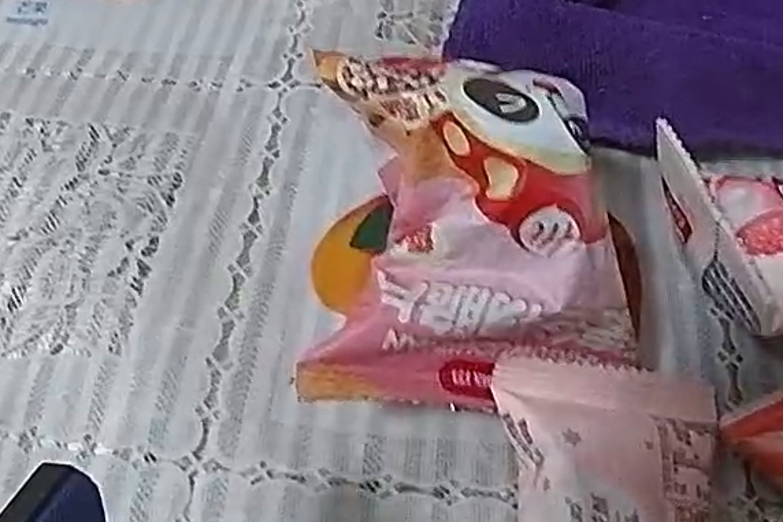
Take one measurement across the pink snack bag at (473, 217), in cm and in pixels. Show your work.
Physical span ~ 6.9 cm
Edge pixels: (462, 406), (482, 64)
Span in the image = sqrt((482 - 462)**2 + (406 - 64)**2) = 343 px
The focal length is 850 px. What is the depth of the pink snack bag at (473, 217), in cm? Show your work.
Depth = focal length * physical span / span in the image = 850 * 6.9 / 343 = 17.1 cm
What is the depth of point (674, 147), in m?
0.201
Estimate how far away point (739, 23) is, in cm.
28.2
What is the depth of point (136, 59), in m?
0.248
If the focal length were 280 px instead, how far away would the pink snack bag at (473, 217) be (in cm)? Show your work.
Depth = focal length * physical span / span in the image = 280 * 6.9 / 343 = 5.6 cm
